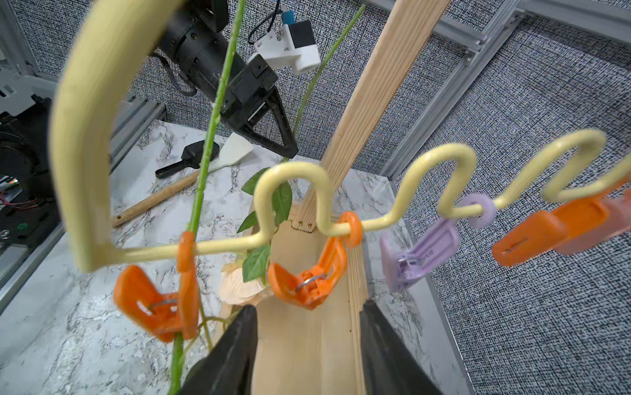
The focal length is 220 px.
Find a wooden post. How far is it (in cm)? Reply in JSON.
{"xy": [415, 15], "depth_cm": 23.1}
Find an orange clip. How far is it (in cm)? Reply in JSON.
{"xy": [136, 288], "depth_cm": 8.1}
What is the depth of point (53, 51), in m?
0.535
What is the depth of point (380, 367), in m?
0.070
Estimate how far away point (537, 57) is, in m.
0.434
